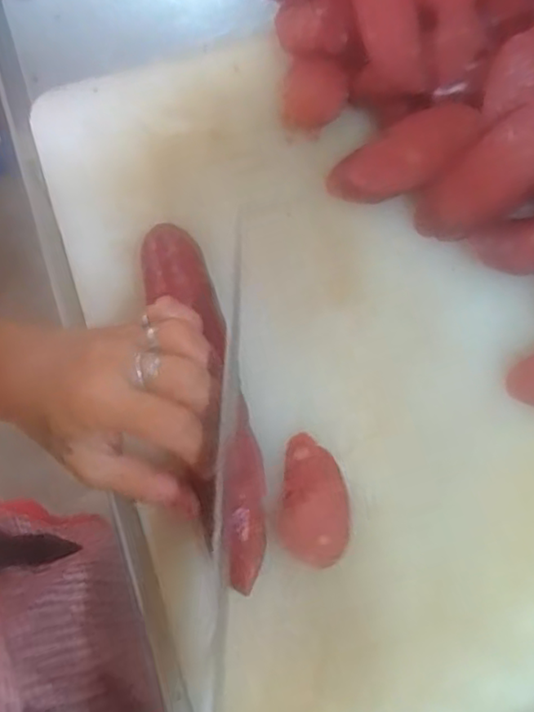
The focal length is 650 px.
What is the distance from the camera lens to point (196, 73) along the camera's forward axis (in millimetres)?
434

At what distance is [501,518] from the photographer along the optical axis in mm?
356

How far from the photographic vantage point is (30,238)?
129.7 centimetres

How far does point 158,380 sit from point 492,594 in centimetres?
20.8

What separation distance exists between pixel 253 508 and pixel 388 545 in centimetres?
7.9

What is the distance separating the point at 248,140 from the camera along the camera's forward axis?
0.421 m

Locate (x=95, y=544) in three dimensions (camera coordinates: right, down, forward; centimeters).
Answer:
(-15.5, 16.9, 59.6)

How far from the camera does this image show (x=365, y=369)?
0.385 m

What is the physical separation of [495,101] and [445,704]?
32.8cm

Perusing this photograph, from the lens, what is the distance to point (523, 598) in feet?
1.129

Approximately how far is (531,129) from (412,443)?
0.630 ft

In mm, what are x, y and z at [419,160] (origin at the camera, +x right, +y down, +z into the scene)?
(94, -121, 397)

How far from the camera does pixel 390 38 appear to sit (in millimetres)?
395

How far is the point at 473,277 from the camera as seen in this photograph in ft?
1.319

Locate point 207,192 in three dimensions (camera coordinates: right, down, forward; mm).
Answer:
(-37, -104, 410)

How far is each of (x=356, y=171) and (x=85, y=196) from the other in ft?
0.560

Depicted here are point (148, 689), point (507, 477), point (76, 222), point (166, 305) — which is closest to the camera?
point (166, 305)

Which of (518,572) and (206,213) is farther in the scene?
(206,213)

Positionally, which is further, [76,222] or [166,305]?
[76,222]

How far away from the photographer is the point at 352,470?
36.6cm

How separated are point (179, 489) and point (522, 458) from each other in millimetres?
192

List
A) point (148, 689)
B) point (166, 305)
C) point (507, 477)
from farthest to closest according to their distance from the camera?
point (148, 689) > point (507, 477) > point (166, 305)
